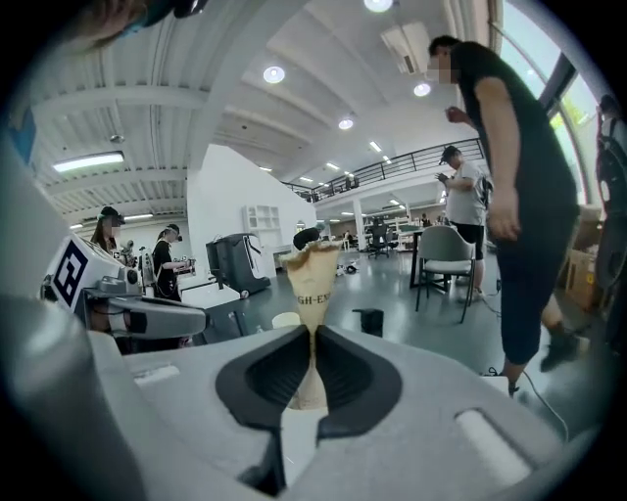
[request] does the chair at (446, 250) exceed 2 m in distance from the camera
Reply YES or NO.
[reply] NO
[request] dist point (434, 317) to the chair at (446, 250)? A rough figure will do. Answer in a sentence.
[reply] From point (434, 317) to the chair at (446, 250) it is 0.6 m.
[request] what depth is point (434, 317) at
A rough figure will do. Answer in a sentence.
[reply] The camera is separated from point (434, 317) by 1.0 m.
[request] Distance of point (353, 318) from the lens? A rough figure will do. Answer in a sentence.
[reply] The distance from the camera to point (353, 318) is 1.4 m.
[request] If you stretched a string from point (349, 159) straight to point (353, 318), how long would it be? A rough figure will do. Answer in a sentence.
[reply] As the crow flies, point (349, 159) to point (353, 318) is 9.0 m.
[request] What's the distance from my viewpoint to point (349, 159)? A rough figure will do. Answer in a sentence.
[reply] From where the picture was taken, point (349, 159) is about 7.7 m away.
